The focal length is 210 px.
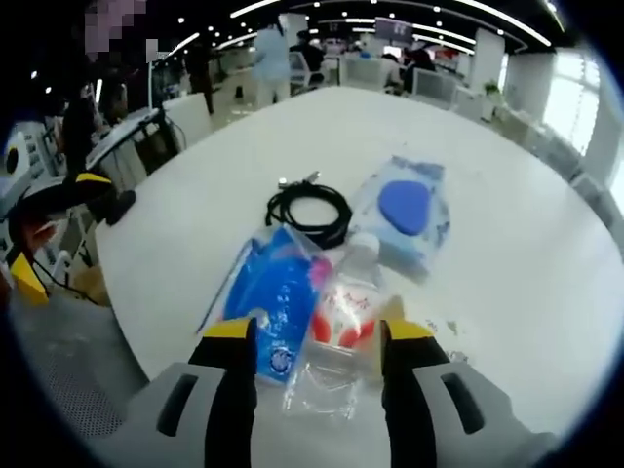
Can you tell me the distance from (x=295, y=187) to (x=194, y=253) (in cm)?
16.5

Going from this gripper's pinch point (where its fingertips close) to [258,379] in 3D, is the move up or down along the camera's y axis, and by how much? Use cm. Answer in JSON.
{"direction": "down", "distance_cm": 7.6}

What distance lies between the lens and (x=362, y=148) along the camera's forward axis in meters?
0.391

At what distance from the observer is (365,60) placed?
1648 millimetres

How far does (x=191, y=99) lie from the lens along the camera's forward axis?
4.430ft

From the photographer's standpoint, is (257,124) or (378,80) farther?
(378,80)

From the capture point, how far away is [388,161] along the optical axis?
0.337 metres

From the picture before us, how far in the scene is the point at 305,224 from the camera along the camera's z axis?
260 millimetres

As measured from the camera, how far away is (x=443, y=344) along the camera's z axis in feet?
0.495

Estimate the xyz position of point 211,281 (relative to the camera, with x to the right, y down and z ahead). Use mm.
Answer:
(-119, 58, 208)

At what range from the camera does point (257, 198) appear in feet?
0.979

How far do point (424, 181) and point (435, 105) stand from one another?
1946 millimetres

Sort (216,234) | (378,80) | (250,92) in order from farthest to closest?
(250,92)
(378,80)
(216,234)

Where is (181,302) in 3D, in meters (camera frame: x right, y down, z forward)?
(-0.153, 0.082, 0.189)

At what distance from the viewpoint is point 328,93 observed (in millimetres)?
778

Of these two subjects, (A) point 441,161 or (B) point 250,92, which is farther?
(B) point 250,92

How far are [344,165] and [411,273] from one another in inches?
8.75

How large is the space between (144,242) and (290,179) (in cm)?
26.6

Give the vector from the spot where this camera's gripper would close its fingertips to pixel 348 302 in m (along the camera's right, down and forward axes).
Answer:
(0.011, -0.005, 0.011)

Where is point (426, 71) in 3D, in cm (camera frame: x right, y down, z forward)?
(102.1, -147.2, 128.7)

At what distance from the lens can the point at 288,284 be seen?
0.184 metres

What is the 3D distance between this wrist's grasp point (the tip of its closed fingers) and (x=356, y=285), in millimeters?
33

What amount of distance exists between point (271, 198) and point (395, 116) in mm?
522

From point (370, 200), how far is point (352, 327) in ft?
0.614

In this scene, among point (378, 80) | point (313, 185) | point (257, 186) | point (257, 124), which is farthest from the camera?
point (378, 80)

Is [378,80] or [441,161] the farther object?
[378,80]

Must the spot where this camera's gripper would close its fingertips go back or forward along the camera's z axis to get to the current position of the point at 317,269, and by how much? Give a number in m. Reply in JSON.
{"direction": "forward", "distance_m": 0.073}
